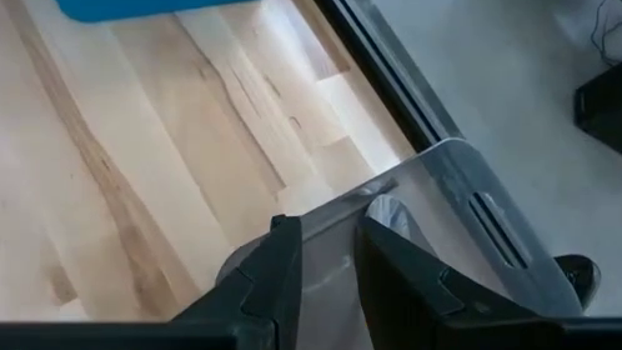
The spot at pixel x=466, y=134 further away than the spot at pixel x=55, y=288? Reply YES or NO. YES
In this photo, does the spot at pixel x=405, y=155 lie less than 10 cm from the point the shot was taken from? Reply YES or NO. NO
How far is the spot at pixel x=405, y=155 located from the spot at pixel x=245, y=86? 14.5 cm
how far the spot at pixel x=105, y=290 from the spot at pixel x=587, y=289 34.0 cm
Compared with the spot at pixel x=245, y=86, is the spot at pixel x=138, y=231 closer to the camera? Reply YES or NO. YES
Please determine whether the spot at pixel x=105, y=290 is closer to the camera than the spot at pixel x=587, y=289. Reply YES or NO. YES
The spot at pixel x=466, y=134 is how far from the spot at pixel x=138, y=231? 166.0 cm
